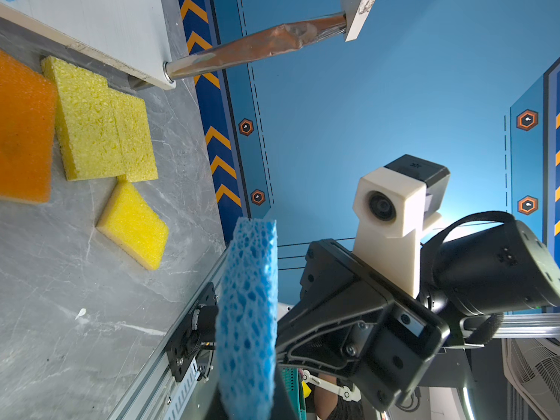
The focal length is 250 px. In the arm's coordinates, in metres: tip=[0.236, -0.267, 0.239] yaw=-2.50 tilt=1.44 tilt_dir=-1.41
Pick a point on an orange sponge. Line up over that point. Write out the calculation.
Orange sponge: at (5, 111)
Going straight down, the gripper lands: left of the picture
Offset right in the picture: about -0.025 m, ignoring height (the point only appears right of the landing spot because of the viewpoint)
Offset up in the picture: about 0.162 m
Picture right, in the arm's axes = (cos(yaw), sin(yaw)) = (cos(-2.50), sin(-2.50)) = (-0.801, -0.598)
Picture up, in the arm's axes = (-sin(yaw), cos(yaw)) = (0.598, -0.801)
Move = offset right * picture right + offset up * picture up = -0.025 * (-0.801, -0.598) + 0.162 * (0.598, -0.801) = (0.117, -0.115) m
Goal = tip + move = (0.236, -0.267) + (0.117, -0.115) = (0.353, -0.382) m
Length of the move = sqrt(0.117^2 + (-0.115)^2) = 0.164 m
Lined up before moving (within 0.02 m)? 0.164 >= 0.02, so no
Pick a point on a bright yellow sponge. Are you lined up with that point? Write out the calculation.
Bright yellow sponge: at (87, 135)
Going straight down, the gripper lands: left of the picture
Offset right in the picture: about 0.045 m
Offset up in the picture: about 0.211 m
Picture right, in the arm's axes = (cos(yaw), sin(yaw)) = (cos(-2.50), sin(-2.50)) = (-0.801, -0.598)
Picture up, in the arm's axes = (-sin(yaw), cos(yaw)) = (0.598, -0.801)
Move = offset right * picture right + offset up * picture up = 0.045 * (-0.801, -0.598) + 0.211 * (0.598, -0.801) = (0.090, -0.196) m
Goal = tip + move = (0.236, -0.267) + (0.090, -0.196) = (0.326, -0.463) m
Length of the move = sqrt(0.090^2 + (-0.196)^2) = 0.216 m
Lined up (within 0.02 m)? 0.216 >= 0.02, so no
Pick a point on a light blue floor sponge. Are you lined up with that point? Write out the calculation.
Light blue floor sponge: at (248, 297)
Going straight down, the gripper lands: left of the picture
Offset right in the picture: about -0.025 m, ignoring height (the point only appears right of the landing spot because of the viewpoint)
Offset up in the picture: about 0.009 m
Picture right, in the arm's axes = (cos(yaw), sin(yaw)) = (cos(-2.50), sin(-2.50)) = (-0.801, -0.598)
Picture up, in the arm's axes = (-sin(yaw), cos(yaw)) = (0.598, -0.801)
Move = offset right * picture right + offset up * picture up = -0.025 * (-0.801, -0.598) + 0.009 * (0.598, -0.801) = (0.025, 0.008) m
Goal = tip + move = (0.236, -0.267) + (0.025, 0.008) = (0.261, -0.259) m
Length of the move = sqrt(0.025^2 + 0.008^2) = 0.026 m
Lined up (within 0.02 m)? 0.026 >= 0.02, so no
